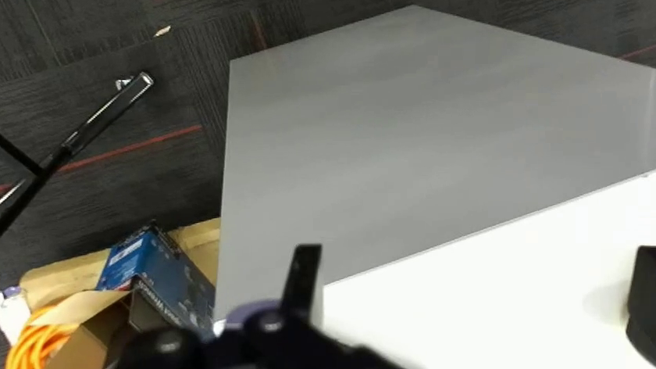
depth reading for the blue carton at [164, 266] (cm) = 115.4
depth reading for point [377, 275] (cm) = 37.8
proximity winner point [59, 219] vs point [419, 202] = point [419, 202]
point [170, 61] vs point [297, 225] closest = point [297, 225]
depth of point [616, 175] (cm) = 39.6
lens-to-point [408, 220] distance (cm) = 42.3
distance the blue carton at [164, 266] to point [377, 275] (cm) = 85.9
